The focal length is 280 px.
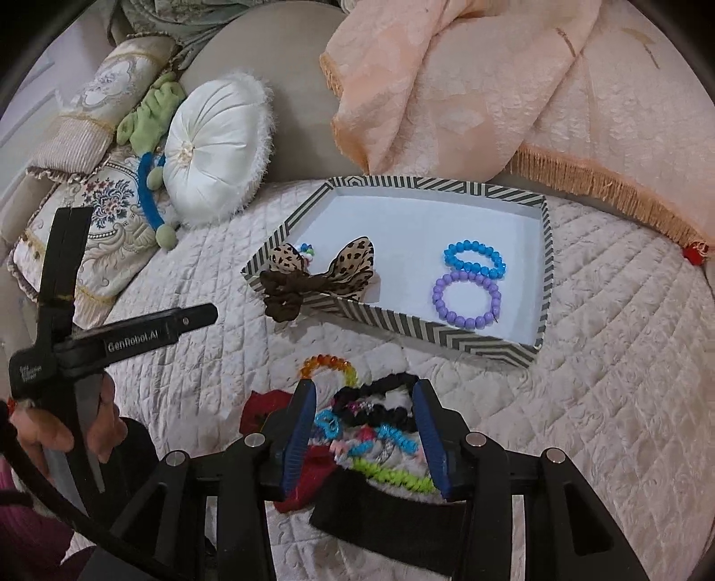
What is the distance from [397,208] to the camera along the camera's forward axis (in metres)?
0.371

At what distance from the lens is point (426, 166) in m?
0.388

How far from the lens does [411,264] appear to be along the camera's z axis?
29.7 cm

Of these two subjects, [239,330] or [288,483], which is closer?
[288,483]

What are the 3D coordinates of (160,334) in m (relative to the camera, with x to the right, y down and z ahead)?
(-0.118, 0.010, 0.132)

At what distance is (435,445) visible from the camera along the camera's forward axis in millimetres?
80

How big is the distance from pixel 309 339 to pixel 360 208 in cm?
22.7

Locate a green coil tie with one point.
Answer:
(393,475)

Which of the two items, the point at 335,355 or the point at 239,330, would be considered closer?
the point at 335,355

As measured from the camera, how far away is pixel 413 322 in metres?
0.217

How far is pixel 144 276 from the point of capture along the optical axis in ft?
1.741

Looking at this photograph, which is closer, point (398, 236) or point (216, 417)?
point (216, 417)

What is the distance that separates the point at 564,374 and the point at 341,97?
52.7cm

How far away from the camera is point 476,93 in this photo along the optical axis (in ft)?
0.862

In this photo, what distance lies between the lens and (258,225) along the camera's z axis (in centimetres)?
46.8

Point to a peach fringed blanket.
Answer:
[492,90]

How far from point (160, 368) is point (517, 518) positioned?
0.431 m

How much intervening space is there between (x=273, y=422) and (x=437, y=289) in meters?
0.213

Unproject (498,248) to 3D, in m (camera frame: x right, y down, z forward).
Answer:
(0.158, -0.078, 0.279)

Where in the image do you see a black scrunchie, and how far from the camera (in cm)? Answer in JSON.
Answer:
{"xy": [380, 386], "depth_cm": 21.2}
